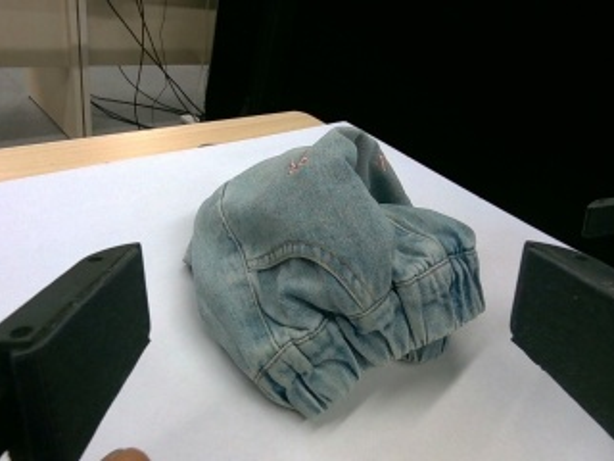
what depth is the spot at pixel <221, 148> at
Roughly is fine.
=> Looks like 0.52 meters.
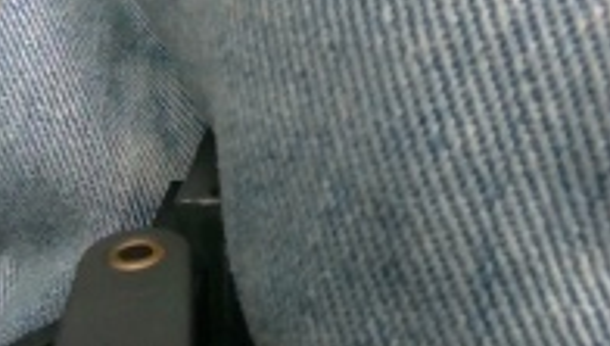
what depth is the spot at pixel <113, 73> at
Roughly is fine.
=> Looks like 0.10 meters.
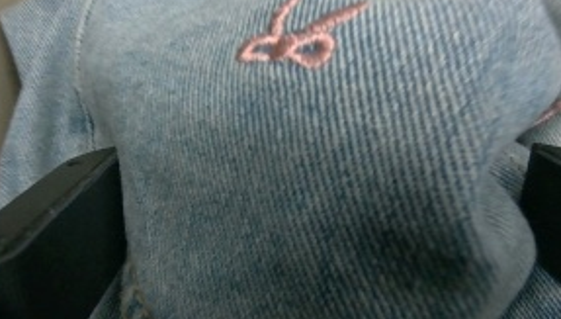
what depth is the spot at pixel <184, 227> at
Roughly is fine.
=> Looks like 0.07 meters.
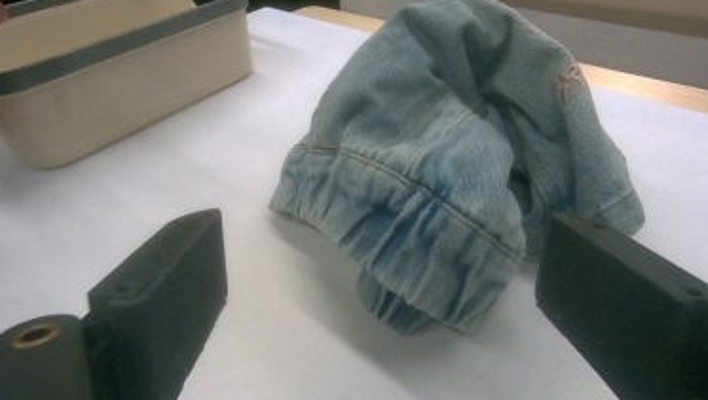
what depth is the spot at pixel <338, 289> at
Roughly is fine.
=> Looks like 0.25 meters.
